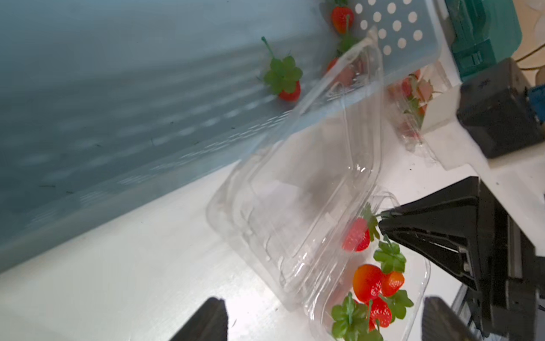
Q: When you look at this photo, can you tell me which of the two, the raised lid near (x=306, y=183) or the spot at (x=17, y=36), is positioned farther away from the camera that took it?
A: raised lid near (x=306, y=183)
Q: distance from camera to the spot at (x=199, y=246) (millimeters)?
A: 190
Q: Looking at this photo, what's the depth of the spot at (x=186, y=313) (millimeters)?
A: 185
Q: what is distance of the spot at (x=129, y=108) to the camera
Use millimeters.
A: 175
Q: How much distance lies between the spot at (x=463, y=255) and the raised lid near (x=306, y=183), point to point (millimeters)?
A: 122
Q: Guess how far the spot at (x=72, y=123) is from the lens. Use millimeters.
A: 162
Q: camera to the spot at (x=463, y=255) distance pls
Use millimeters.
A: 174
